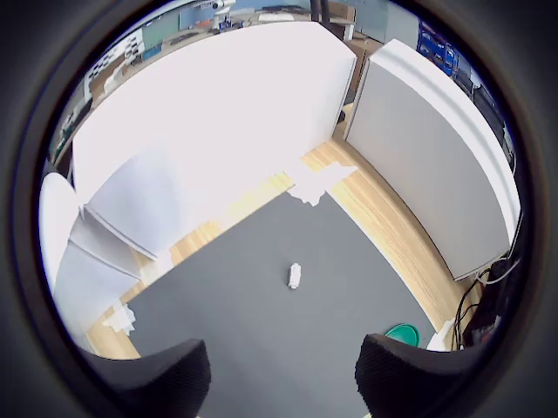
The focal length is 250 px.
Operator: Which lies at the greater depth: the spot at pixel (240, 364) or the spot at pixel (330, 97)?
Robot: The spot at pixel (330, 97)
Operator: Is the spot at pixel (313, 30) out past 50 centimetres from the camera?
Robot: No
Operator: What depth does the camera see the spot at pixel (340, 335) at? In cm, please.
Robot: 27.3 centimetres
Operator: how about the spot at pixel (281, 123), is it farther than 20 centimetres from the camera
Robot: Yes
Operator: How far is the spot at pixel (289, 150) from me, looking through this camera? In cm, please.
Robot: 34.2 centimetres
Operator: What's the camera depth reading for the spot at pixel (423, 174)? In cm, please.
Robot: 28.6 centimetres
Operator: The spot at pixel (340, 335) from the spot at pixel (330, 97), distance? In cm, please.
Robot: 31.8 centimetres
